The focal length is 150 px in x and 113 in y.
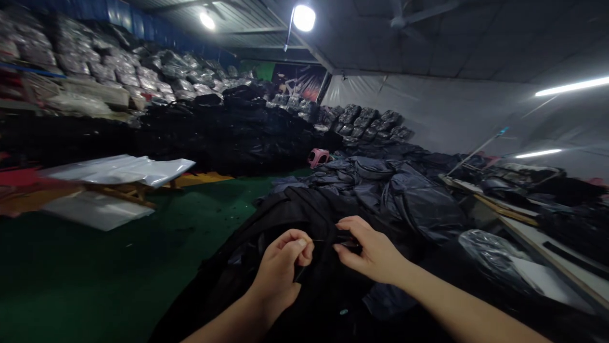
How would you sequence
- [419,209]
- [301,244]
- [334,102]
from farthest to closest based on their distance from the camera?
[334,102] → [419,209] → [301,244]

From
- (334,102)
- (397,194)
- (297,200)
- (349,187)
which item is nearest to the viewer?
(297,200)

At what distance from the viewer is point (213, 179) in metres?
1.739

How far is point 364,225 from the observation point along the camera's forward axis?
242 millimetres

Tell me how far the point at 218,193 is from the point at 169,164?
18.39 inches

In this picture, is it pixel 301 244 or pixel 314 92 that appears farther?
pixel 314 92

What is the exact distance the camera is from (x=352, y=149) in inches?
152.87

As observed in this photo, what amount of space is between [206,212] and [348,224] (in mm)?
1266

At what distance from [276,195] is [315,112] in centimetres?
511.0

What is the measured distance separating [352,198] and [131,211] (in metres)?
1.629

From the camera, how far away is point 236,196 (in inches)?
56.32

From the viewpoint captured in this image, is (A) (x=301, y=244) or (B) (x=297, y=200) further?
(B) (x=297, y=200)

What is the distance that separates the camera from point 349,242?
232mm

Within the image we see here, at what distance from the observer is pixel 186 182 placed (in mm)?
1462

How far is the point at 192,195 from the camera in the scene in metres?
1.316

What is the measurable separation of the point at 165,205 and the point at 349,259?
143.0 cm

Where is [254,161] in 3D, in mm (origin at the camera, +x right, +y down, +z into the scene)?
(-621, -155, 1917)

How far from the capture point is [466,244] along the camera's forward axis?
2.045ft

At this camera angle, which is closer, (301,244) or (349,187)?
(301,244)

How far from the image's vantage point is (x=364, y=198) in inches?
49.50

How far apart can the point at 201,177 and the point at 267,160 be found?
0.734 m

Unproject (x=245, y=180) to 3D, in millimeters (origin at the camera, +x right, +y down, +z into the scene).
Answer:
(-668, 145, 1757)

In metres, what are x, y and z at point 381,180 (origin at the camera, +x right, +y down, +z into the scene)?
(0.716, 0.118, 1.393)
